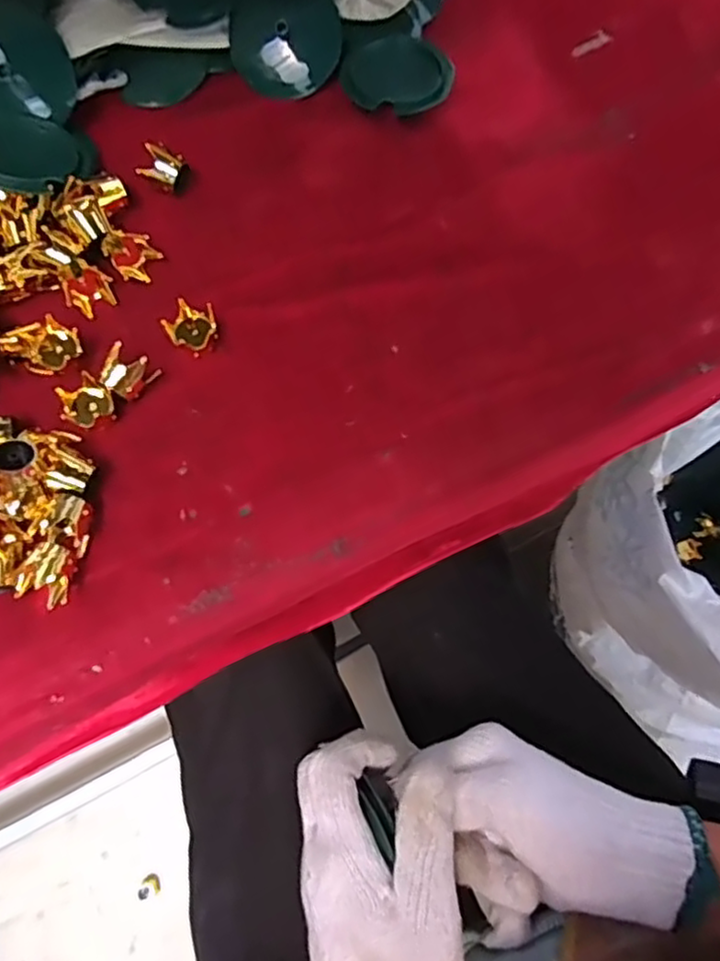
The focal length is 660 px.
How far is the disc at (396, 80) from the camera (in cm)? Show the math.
Edge pixels: (338, 75), (454, 75)
True size ~ 7.9 cm
Size in the image = 454 - 338 = 116 px
Depth = focal length * true size / size in the image = 660 * 7.9 / 116 = 44.9 cm
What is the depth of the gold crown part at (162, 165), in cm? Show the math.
Edge pixels: (135, 168), (183, 190)
True size ~ 3.3 cm
Size in the image = sqrt((183 - 135)**2 + (190 - 168)**2) = 53 px
Depth = focal length * true size / size in the image = 660 * 3.3 / 53 = 41.1 cm
